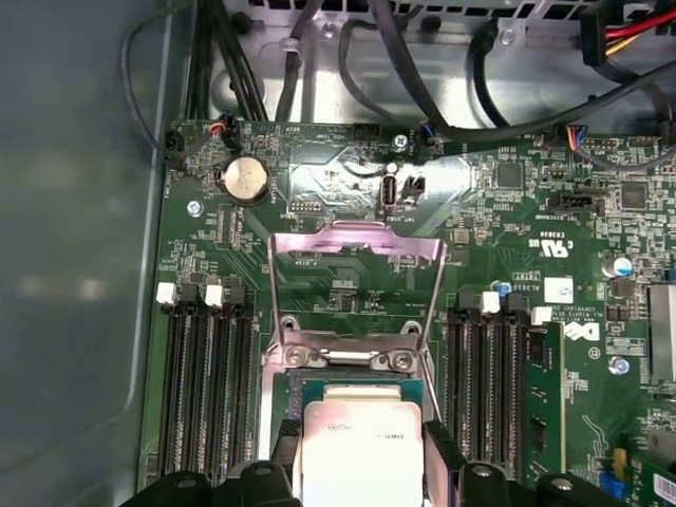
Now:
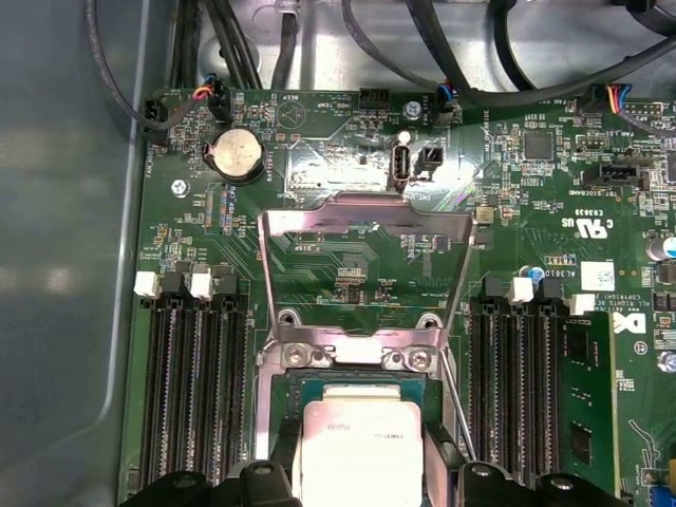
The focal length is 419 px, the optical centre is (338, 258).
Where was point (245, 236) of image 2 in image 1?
[252, 251]
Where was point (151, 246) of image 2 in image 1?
[169, 259]
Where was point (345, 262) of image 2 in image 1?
[339, 275]
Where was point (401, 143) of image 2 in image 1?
[389, 173]
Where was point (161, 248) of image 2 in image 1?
[177, 261]
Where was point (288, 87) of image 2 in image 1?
[291, 118]
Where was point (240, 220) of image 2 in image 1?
[247, 237]
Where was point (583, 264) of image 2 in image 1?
[546, 280]
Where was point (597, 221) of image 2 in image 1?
[559, 242]
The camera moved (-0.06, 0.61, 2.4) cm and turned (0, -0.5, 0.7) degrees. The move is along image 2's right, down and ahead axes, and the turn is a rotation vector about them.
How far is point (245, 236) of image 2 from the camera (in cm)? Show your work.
In image 1: (252, 251)
Lens distortion: small
Without the rotation = (252, 251) rotated by (0, 0.5, -0.7) degrees = (256, 252)
Disparity in y = 252 - 236 = 16 px
Pixels from centre = 252 - 258 = -6 px
Depth = (focal length * move down - pixels from centre * move ahead) / disparity = (419 * 0.61 - (-6) * 2.4) / 16 = (255.59 - (-14.4)) / 16 = 269.99 / 16 = 16.9 cm
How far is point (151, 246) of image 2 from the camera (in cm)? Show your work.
In image 1: (169, 259)
Lens distortion: small
Without the rotation = (169, 259) rotated by (0, 0.5, -0.7) degrees = (173, 261)
Disparity in x = 173 - 151 = 22 px
Pixels from centre = 173 - 338 = -165 px
Depth = (focal length * move right - pixels from centre * move ahead) / disparity = (419 * (-0.06) - (-165) * 2.4) / 22 = (-25.14 - (-396)) / 22 = 370.86 / 22 = 16.9 cm
